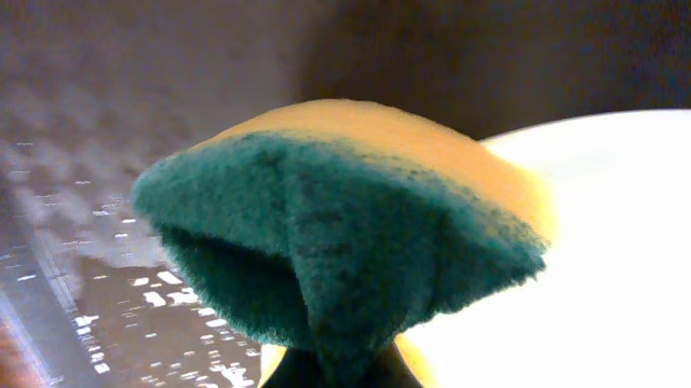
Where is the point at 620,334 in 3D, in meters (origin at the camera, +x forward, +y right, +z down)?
(0.122, 0.096, 0.049)

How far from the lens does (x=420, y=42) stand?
0.090 m

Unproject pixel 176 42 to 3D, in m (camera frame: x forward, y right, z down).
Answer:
(0.100, -0.049, -0.044)

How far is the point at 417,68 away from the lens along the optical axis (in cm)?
9.3

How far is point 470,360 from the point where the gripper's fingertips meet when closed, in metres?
0.070

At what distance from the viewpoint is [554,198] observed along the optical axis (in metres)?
0.100

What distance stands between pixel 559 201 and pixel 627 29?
0.149 feet

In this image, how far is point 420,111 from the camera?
0.098 m

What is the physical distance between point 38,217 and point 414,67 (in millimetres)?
151

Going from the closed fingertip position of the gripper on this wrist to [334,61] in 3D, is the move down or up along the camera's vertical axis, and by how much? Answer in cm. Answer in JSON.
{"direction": "up", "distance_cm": 7.0}

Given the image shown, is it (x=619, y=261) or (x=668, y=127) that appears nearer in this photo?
(x=668, y=127)

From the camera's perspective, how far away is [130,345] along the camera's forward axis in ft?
0.524

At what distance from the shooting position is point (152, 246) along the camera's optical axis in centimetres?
13.2

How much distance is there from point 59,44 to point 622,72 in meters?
0.158

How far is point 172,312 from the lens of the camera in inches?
5.76

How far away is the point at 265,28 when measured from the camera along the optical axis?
95 millimetres

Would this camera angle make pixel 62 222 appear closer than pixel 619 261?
No

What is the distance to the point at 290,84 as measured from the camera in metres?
0.100

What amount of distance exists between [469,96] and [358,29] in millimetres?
34

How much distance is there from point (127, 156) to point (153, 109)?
0.070ft

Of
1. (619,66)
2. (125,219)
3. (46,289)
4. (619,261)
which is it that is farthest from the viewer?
(46,289)

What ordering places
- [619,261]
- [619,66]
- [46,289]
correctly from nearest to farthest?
[619,66], [619,261], [46,289]

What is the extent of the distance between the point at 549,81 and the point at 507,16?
0.020 meters

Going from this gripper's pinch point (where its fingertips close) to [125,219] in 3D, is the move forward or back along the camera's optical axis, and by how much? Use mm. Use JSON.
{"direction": "forward", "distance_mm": 34}

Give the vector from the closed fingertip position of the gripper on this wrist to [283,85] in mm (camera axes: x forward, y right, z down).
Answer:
(5, -17, -65)

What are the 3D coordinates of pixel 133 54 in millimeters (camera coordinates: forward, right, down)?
(103, -63, -42)
